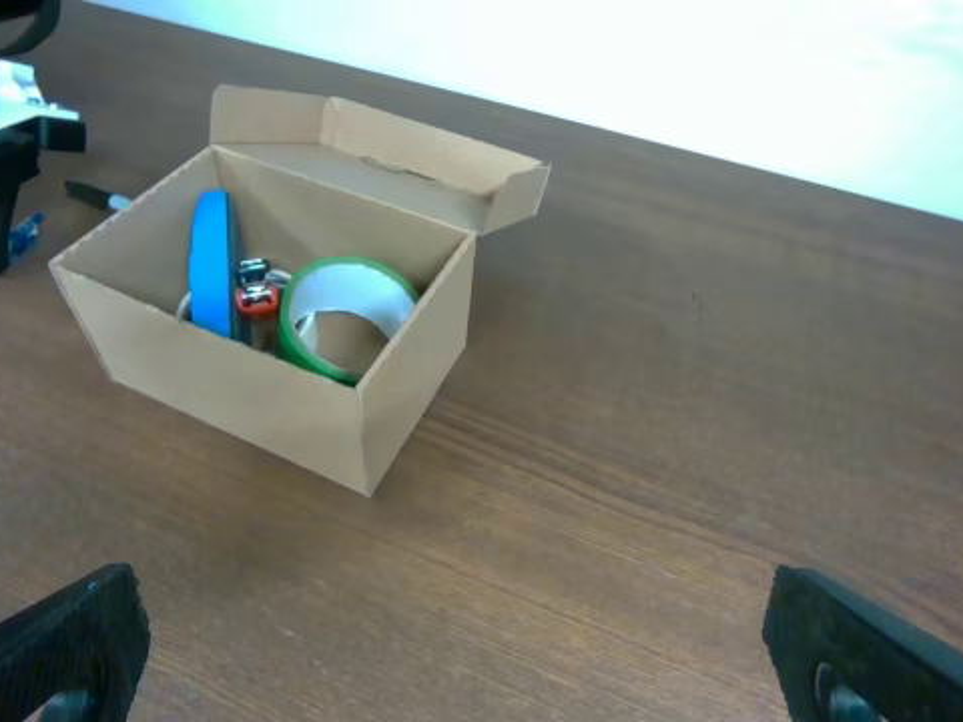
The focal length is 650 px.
To line the gripper up with the tape roll located at (358, 287), it needs to move 69 mm left.
To line the gripper up with the box located at (354, 181), it needs to move 75 mm left.
Counting only the direction the gripper points, the tape roll located at (358, 287) is ahead of the jaw tips by 327 mm.
Along the gripper's pointing direction, the box located at (354, 181) lies ahead of the fingertips by 375 mm.
